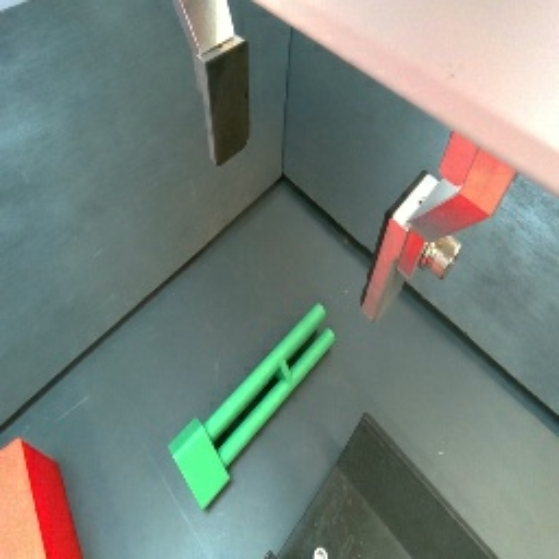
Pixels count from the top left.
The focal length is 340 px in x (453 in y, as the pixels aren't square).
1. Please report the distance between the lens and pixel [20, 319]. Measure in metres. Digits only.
0.282
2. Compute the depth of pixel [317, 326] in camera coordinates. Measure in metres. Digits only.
0.297
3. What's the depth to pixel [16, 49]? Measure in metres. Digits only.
0.274
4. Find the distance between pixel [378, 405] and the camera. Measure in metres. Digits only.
0.291
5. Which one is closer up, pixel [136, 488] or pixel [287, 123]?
pixel [136, 488]
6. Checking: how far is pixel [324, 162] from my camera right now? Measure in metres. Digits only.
0.380
